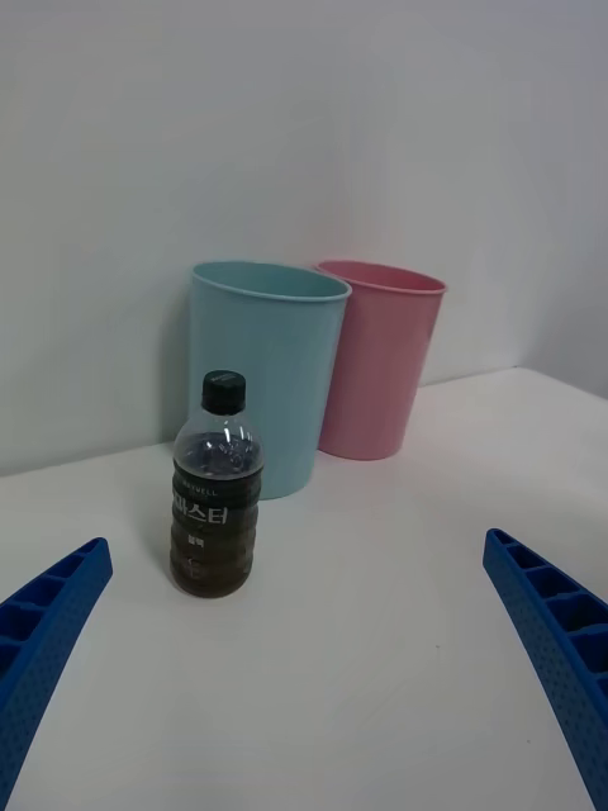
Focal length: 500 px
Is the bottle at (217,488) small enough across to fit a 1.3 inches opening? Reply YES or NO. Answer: NO.
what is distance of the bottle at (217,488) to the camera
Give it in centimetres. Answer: 35.6 centimetres.
